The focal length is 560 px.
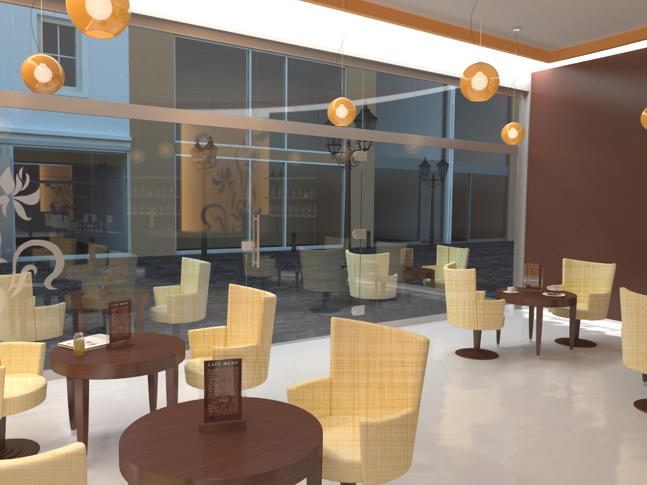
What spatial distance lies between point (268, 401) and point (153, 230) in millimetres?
3370

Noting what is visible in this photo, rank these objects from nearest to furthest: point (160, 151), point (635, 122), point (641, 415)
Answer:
point (641, 415), point (160, 151), point (635, 122)

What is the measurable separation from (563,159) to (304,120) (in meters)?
4.25

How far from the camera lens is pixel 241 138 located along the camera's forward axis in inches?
245

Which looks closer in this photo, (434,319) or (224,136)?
(224,136)

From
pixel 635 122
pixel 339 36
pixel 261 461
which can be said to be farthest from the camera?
pixel 635 122

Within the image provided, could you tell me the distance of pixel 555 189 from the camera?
28.2 feet

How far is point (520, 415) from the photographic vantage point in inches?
177

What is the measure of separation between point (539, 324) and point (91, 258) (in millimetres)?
4719

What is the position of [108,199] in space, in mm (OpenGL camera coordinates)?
(-2096, 422, -5459)

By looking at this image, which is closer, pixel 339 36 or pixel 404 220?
pixel 339 36

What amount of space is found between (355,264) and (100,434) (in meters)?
3.93

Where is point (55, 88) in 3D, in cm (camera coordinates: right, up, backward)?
(-202, 116, -423)

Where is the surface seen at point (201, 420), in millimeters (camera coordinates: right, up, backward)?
(-531, -780, -2447)

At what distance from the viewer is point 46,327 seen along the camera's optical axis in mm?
5218

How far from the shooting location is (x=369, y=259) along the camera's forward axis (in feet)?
24.2

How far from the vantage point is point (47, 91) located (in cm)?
434

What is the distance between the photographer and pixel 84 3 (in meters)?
2.61

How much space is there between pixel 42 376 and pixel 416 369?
2746mm

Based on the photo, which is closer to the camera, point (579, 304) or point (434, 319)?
point (579, 304)

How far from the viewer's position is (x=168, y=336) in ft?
13.8

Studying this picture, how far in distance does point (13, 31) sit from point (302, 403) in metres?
4.20

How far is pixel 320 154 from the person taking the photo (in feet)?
22.4
